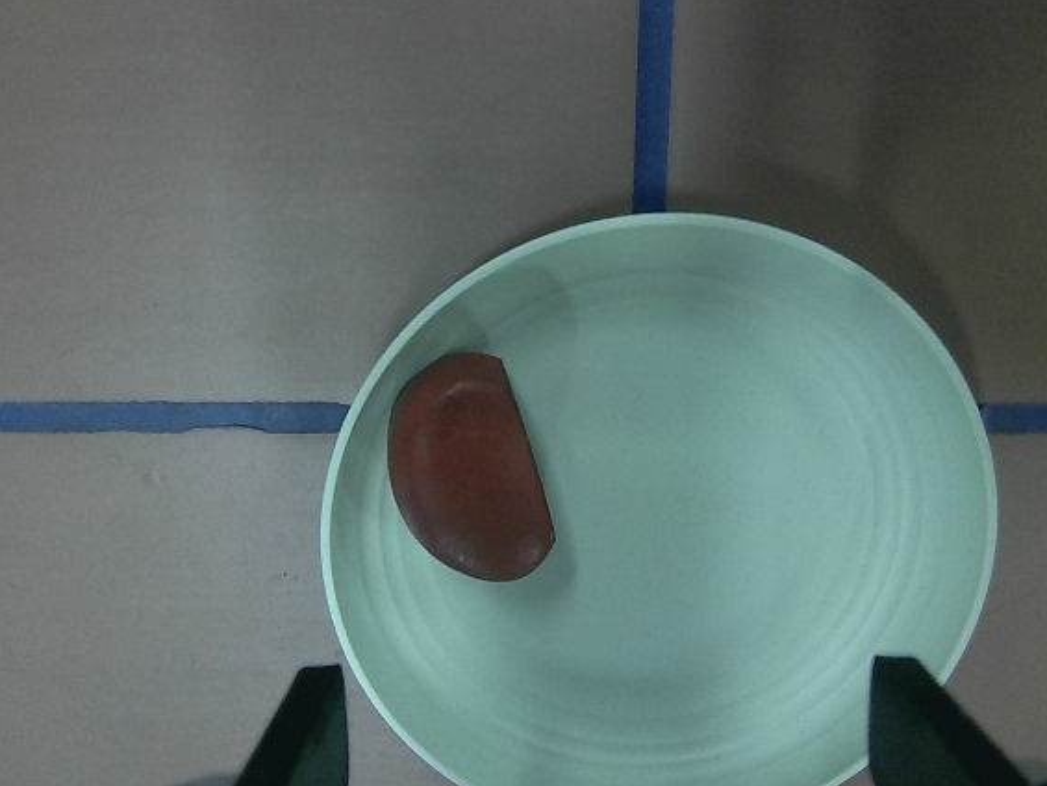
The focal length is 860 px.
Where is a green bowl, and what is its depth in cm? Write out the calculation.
Location: (771, 486)
Opposite edges: (321, 516), (997, 516)
Span in pixels = 997 - 321 = 676 px
Real span ~ 19.7 cm
Distance = focal length * real span / span in pixels = 860 * 19.7 / 676 = 25.1 cm
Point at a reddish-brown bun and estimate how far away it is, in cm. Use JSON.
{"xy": [469, 494], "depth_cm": 23.1}
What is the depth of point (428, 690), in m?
0.28
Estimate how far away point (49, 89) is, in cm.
24.4
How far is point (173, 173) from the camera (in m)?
0.25
